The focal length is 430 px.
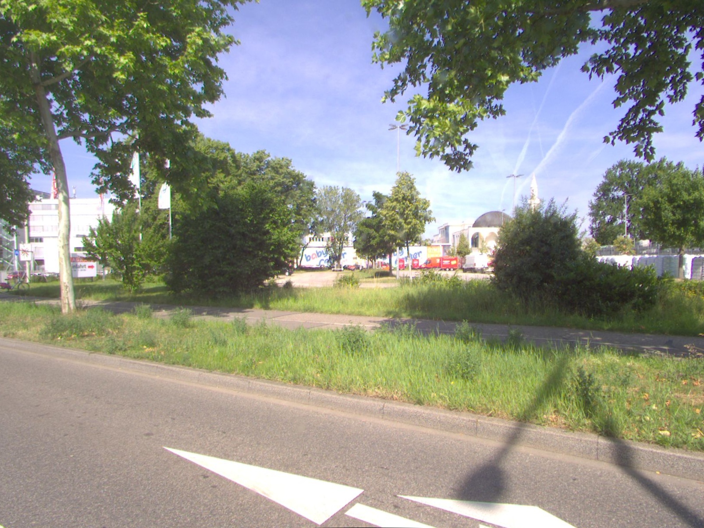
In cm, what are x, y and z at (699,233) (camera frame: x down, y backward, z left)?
(-187, -2690, -2215)

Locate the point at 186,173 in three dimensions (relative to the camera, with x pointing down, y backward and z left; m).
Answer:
(-2.95, -14.92, 5.60)

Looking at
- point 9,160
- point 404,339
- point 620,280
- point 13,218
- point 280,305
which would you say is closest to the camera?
point 404,339

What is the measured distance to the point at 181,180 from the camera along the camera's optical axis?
14.9 meters

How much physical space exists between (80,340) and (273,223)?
11.8 meters

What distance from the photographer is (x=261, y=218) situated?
759 inches

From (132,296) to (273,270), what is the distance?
794 centimetres

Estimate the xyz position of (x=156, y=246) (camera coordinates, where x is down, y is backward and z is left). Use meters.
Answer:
(-0.96, -25.19, 11.21)

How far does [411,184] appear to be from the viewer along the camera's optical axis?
23.5m

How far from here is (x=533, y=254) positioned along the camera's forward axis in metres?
12.6

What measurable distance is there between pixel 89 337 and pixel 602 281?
1260 cm

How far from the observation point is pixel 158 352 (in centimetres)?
734

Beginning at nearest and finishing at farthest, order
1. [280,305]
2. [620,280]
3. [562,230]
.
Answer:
[620,280], [562,230], [280,305]

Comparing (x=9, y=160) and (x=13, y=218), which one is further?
(x=13, y=218)

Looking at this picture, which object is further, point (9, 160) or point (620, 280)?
point (9, 160)

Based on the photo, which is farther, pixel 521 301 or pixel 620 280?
pixel 521 301

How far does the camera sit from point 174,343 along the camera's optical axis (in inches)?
315

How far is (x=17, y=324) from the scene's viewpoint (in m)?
11.6

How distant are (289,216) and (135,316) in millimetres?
8068

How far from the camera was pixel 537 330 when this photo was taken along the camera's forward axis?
34.2 ft

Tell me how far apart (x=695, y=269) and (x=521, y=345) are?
94.4 feet

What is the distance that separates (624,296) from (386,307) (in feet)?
23.4

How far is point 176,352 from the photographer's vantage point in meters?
7.29
